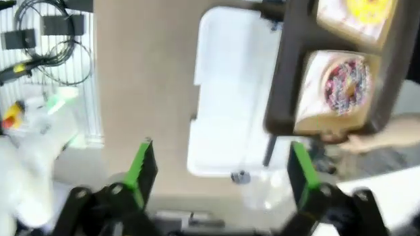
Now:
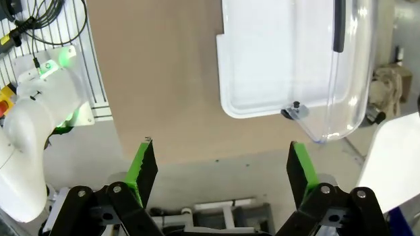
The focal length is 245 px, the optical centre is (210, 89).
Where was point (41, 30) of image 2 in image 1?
[50, 68]
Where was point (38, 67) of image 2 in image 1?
[45, 98]
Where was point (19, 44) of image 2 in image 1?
[30, 75]
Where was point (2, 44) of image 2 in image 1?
[15, 71]
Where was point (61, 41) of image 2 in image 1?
[66, 81]
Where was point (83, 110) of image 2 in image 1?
[79, 137]
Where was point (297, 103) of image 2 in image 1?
[243, 172]
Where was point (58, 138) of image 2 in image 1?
hidden
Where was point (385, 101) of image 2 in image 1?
[340, 156]
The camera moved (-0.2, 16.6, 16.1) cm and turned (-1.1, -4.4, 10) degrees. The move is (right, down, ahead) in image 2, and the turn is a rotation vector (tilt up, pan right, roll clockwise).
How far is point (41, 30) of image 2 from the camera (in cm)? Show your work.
Same point in image 1: (50, 68)
Lens distortion: too large to triangulate
Depth by eye ~ 54.2 cm
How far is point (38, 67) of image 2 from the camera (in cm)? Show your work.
Same point in image 1: (45, 98)
Lens distortion: too large to triangulate
Depth by eye ~ 52.8 cm
